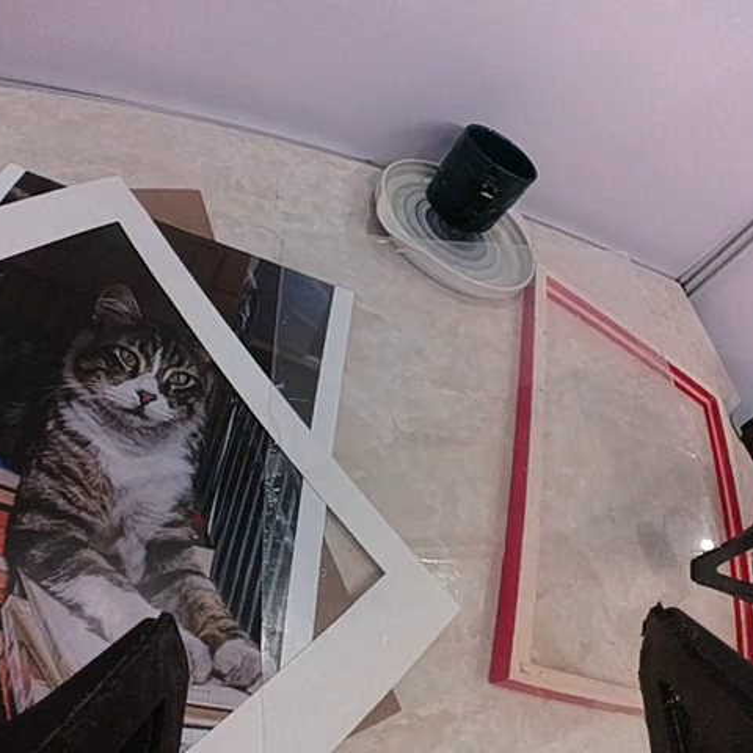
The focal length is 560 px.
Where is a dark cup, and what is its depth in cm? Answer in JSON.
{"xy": [483, 173], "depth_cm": 50.2}
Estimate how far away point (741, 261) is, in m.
0.86
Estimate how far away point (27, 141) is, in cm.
35.4
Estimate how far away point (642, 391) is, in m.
0.60
